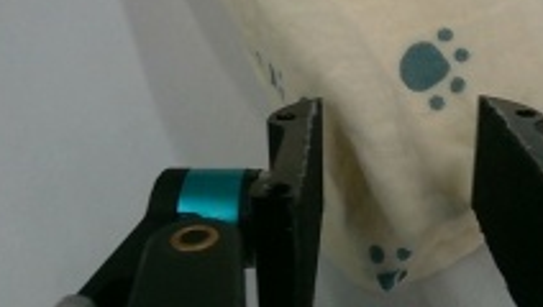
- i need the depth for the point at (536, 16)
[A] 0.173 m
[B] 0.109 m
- B
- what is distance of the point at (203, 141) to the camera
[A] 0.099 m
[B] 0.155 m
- B
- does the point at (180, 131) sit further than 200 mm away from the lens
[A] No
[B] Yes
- A
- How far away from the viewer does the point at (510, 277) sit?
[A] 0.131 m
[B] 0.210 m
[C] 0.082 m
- C
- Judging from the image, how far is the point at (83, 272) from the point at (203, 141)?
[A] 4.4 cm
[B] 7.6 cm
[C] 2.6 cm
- A
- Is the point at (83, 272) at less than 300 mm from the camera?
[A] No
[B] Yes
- B
